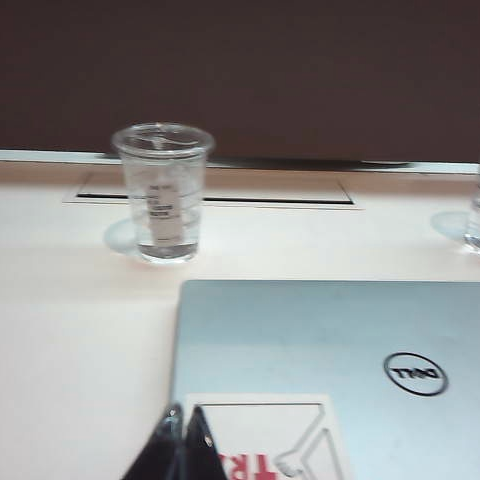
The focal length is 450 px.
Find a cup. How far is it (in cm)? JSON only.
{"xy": [163, 155], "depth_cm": 40.0}
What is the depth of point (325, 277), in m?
0.451
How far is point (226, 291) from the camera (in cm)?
38.9
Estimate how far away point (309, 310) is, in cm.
36.9
